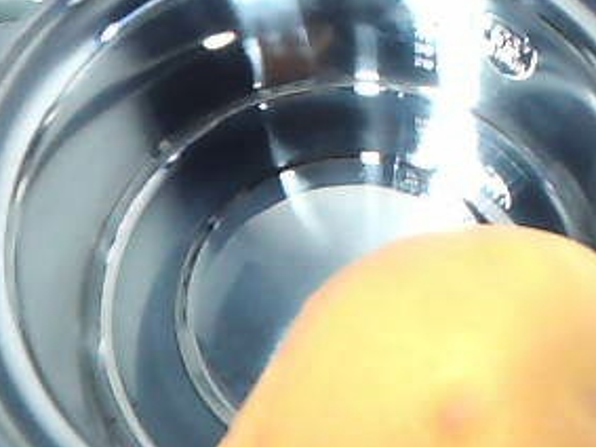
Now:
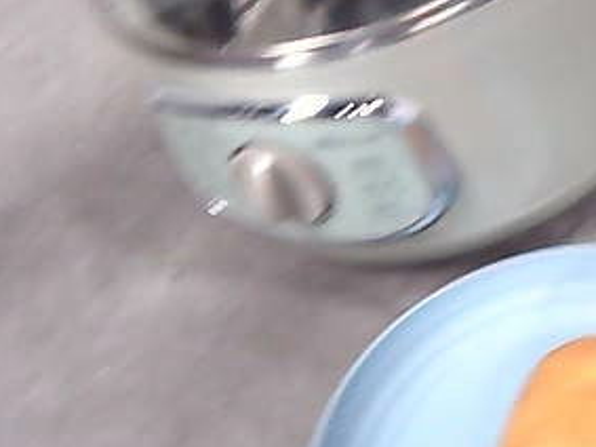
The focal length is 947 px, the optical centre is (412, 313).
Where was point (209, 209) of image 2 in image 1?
hidden
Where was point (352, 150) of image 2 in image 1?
out of view
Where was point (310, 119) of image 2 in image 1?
out of view
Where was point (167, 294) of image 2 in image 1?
out of view
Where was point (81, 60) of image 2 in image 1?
out of view
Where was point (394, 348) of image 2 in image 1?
out of view
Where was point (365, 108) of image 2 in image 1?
out of view
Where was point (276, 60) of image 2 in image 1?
out of view
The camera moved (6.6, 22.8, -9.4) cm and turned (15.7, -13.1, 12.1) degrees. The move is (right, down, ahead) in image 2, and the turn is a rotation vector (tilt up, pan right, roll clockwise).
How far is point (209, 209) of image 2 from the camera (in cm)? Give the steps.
Same point in image 1: hidden, so can't triangulate
Estimated depth ~ 49.2 cm
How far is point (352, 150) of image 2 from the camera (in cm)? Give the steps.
Same point in image 1: out of view, so can't triangulate
Estimated depth ~ 34.2 cm
